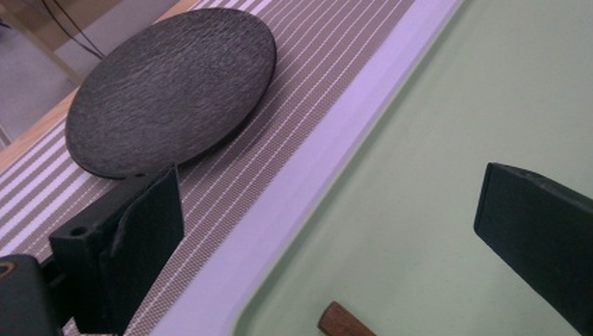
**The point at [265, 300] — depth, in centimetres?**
17.4

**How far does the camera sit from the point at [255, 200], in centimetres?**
21.8

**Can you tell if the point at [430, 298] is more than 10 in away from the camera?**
no

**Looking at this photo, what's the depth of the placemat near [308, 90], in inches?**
10.3

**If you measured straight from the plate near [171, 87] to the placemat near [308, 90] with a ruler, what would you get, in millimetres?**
137

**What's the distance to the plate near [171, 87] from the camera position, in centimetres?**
29.5

